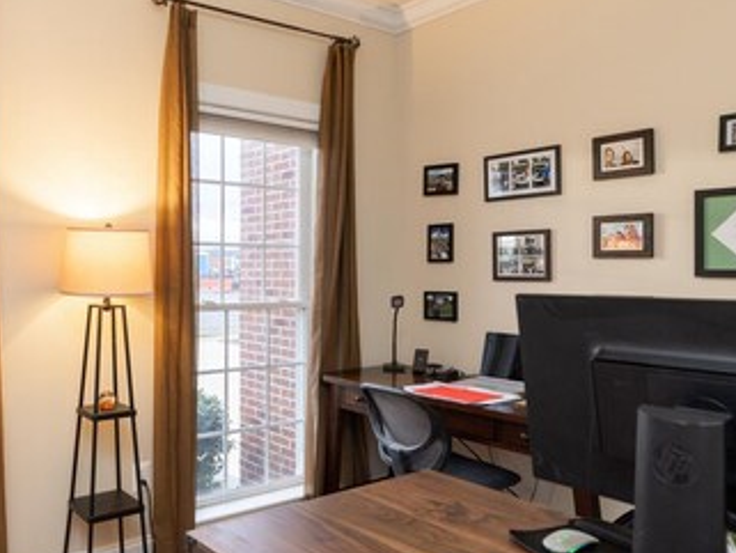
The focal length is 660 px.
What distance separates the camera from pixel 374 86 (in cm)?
392

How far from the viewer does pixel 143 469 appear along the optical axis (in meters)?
2.86

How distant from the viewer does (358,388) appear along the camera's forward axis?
10.7ft

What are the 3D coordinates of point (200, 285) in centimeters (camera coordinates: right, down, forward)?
(-85, 5, 323)

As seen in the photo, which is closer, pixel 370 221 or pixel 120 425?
pixel 120 425

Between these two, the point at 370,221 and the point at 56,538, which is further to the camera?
the point at 370,221

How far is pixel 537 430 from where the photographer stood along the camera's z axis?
124 centimetres

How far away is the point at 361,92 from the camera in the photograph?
12.6ft

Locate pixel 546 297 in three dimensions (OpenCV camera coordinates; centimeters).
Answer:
(29, 3, 120)

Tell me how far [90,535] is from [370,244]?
7.11 feet

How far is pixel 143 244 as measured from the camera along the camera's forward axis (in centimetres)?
247

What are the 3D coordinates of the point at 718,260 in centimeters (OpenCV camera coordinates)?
(132, -7, 291)

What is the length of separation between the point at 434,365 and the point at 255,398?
0.99 m

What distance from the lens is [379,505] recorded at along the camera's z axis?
169 cm

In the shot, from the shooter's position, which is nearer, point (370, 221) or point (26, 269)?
point (26, 269)

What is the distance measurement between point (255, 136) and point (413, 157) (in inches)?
40.2

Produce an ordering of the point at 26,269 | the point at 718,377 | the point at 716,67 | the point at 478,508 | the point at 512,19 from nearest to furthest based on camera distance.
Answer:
1. the point at 718,377
2. the point at 478,508
3. the point at 26,269
4. the point at 716,67
5. the point at 512,19

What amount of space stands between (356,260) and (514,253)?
0.82m

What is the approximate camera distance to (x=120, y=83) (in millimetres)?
2767

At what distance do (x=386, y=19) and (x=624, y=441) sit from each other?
3.29 m

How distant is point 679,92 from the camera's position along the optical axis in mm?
3020

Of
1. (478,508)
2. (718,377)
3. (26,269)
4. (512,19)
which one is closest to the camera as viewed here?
(718,377)

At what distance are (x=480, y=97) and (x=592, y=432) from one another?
2.77 meters
